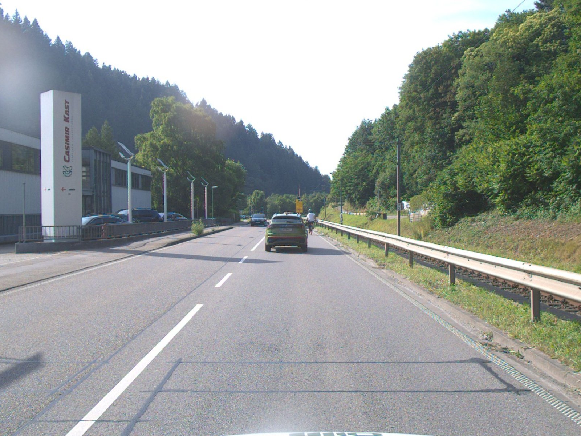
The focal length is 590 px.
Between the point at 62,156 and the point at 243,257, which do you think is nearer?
the point at 243,257

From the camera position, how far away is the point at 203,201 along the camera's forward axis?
7397 cm

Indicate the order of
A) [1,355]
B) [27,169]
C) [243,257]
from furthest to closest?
[27,169] > [243,257] > [1,355]

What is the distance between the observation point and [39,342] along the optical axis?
6.94 m

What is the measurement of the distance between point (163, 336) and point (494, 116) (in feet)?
127

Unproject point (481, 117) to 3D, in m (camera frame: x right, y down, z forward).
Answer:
(14.25, -7.14, 43.30)

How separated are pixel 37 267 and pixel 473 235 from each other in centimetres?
2753

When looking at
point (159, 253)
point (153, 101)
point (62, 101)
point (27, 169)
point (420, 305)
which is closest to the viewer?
point (420, 305)

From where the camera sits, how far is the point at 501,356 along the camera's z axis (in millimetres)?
6249

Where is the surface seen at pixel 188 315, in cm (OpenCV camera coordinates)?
(-152, 139, 877)

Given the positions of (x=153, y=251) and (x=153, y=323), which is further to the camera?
(x=153, y=251)

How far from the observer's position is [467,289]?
36.3 ft

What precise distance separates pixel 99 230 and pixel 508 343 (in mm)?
20541

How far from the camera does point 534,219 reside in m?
32.5

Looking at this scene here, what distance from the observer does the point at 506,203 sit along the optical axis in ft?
121

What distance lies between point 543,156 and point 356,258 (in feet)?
55.0

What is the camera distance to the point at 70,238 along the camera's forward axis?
78.6 feet

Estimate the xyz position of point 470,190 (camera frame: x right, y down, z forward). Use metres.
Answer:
(13.97, -2.04, 45.06)

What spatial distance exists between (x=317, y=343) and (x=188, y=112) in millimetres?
70425

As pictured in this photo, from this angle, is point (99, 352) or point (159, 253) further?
point (159, 253)

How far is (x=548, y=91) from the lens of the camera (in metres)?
30.5

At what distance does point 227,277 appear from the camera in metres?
14.2

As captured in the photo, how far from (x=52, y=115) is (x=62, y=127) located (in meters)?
0.59
